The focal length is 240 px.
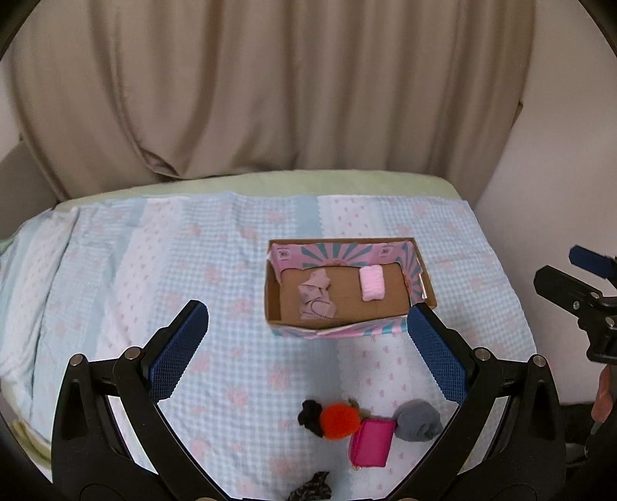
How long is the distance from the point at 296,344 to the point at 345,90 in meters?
0.712

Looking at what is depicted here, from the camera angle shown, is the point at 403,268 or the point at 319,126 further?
the point at 319,126

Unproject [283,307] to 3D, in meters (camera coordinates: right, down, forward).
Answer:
(-0.054, 0.151, 0.493)

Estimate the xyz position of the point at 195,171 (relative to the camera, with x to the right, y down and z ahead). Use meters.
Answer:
(-0.396, -0.231, 0.747)

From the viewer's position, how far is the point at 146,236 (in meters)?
0.594

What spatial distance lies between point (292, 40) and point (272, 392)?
0.863 m

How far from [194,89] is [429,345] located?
73.5 cm

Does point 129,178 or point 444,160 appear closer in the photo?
point 129,178

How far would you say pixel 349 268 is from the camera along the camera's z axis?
1.807ft

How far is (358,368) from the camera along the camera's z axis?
0.418 m

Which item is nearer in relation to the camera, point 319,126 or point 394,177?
point 319,126

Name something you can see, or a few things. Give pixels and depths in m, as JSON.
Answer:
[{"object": "open cardboard box", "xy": [348, 287], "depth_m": 0.526}, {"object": "blue checked bedspread", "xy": [216, 293], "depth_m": 0.506}]

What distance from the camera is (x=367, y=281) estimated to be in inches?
19.42

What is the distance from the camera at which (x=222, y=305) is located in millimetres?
489

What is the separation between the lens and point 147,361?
2.38 inches

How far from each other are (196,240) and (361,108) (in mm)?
649

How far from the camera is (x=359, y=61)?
0.560 metres

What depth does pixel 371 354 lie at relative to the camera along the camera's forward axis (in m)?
0.435
